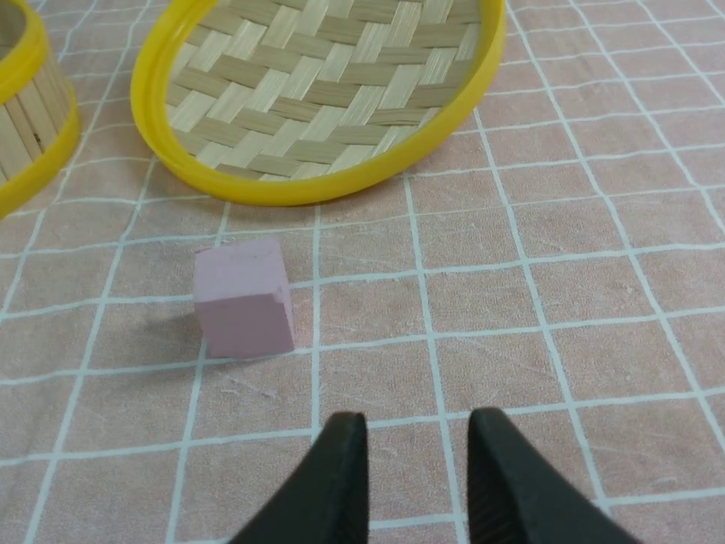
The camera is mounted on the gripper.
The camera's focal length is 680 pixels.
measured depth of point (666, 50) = 45 cm
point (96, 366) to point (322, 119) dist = 19 cm
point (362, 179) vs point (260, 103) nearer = point (362, 179)
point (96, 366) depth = 29 cm
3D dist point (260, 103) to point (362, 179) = 11 cm
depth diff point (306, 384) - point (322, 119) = -12 cm
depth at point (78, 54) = 53 cm
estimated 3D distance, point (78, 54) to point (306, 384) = 38 cm
